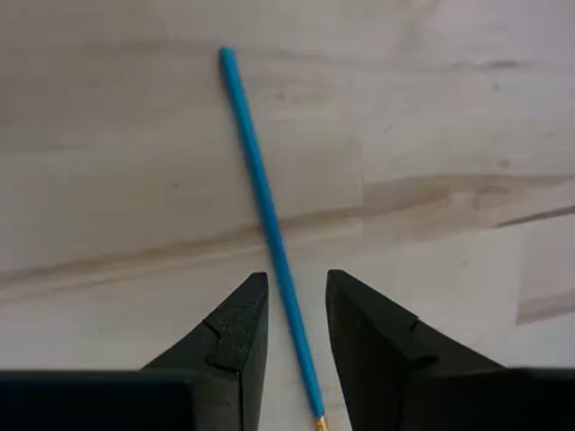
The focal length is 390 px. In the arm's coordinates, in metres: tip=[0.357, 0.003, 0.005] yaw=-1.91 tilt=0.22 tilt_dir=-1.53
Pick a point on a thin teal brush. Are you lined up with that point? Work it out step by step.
Thin teal brush: pixel (259, 180)
Where the gripper would land: (281, 262)
Error right in the image ~ -0.006 m
Error up in the image ~ 0.027 m
Image right, in the arm's axes = (cos(yaw), sin(yaw)) = (cos(-1.91), sin(-1.91)) = (-0.333, -0.943)
Image up, in the arm's axes = (-sin(yaw), cos(yaw)) = (0.943, -0.333)
Move = error right * image right + error up * image up = -0.006 * (-0.333, -0.943) + 0.027 * (0.943, -0.333) = (0.027, -0.003) m
New position = tip + move = (0.357, 0.003) + (0.027, -0.003) = (0.384, 0.000) m
Length of the move = sqrt(0.027**2 + (-0.003)**2) = 0.027 m
Lined up (within 0.02 m)? 0.027 >= 0.02, so no
